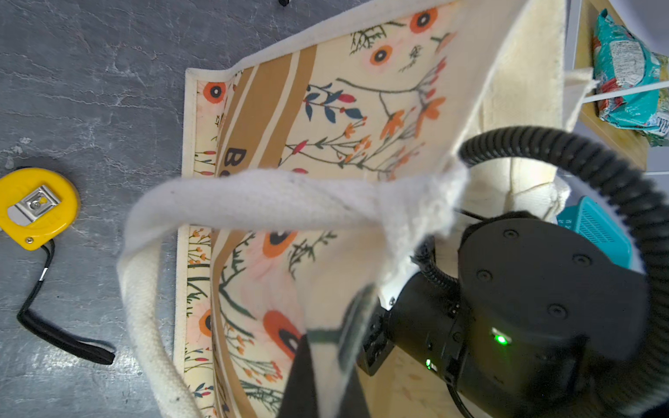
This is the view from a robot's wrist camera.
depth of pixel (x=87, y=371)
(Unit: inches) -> 10.7 in
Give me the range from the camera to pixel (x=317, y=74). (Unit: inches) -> 6.4 in
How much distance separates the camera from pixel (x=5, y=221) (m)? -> 0.220 m
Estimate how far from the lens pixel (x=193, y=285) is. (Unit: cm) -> 30.8 cm
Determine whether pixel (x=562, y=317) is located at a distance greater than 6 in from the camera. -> no
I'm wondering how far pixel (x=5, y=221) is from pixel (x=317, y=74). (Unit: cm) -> 27.4 cm
